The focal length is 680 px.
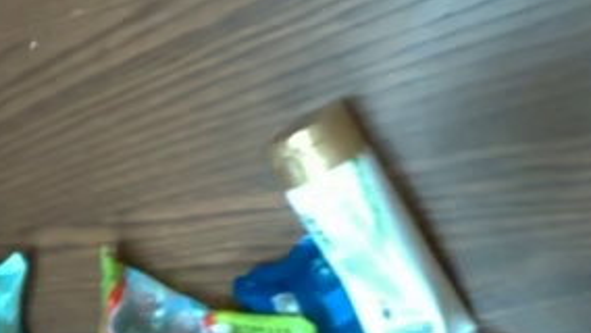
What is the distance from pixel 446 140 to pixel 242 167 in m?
0.118

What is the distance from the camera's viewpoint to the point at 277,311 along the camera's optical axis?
1.205 feet

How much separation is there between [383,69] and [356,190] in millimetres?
70

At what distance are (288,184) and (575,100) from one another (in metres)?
0.149

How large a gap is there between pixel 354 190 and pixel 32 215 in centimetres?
23.0

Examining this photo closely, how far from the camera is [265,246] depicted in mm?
398

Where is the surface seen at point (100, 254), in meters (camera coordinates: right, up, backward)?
(-0.122, -0.055, -0.434)

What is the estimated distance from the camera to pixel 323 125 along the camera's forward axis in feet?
1.093

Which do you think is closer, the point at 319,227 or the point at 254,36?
the point at 319,227

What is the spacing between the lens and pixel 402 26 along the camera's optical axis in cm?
34.8

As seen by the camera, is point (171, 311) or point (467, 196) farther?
point (171, 311)

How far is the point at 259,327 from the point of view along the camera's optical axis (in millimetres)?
367

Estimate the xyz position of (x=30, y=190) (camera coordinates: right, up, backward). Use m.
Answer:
(-0.170, -0.015, -0.441)

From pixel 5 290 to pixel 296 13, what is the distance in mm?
252

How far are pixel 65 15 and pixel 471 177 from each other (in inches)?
10.11

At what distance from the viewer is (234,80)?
38.3 cm

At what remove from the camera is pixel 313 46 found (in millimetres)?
365

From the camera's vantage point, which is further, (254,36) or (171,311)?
(171,311)

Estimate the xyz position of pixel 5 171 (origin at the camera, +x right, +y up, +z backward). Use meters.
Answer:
(-0.188, -0.003, -0.445)

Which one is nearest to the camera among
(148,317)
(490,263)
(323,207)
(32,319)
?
(323,207)

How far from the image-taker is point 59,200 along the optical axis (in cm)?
43.6

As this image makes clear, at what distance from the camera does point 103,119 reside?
41.4 centimetres

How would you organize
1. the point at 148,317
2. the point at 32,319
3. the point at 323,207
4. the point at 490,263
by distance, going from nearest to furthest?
the point at 323,207 < the point at 490,263 < the point at 148,317 < the point at 32,319
